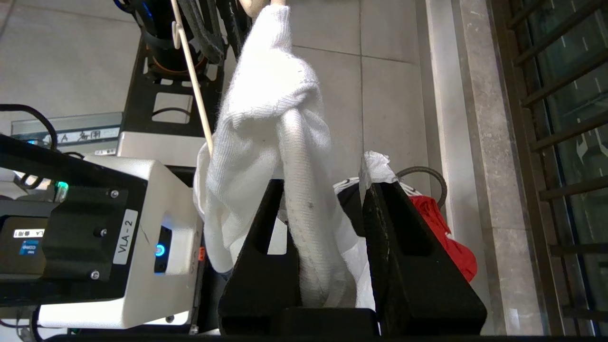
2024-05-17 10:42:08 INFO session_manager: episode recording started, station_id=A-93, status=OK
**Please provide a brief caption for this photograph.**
Robot gripper holding up a white cloth

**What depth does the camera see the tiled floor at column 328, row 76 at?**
116.6 cm

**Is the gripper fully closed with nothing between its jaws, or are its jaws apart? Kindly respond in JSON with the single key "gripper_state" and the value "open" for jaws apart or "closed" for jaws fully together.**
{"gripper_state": "open"}

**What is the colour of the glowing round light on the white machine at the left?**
Blue

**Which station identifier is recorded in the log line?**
A-93

